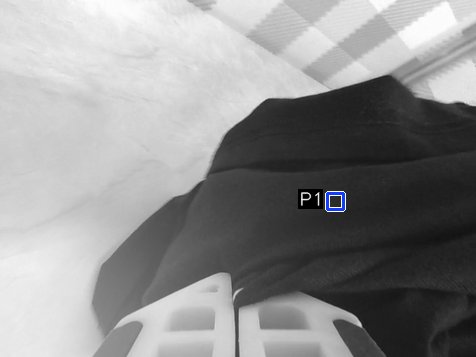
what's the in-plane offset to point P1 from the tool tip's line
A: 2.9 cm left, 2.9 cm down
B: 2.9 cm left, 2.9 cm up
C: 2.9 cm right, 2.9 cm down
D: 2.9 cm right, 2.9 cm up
D
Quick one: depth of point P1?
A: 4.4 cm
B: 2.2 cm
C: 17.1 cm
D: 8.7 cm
D
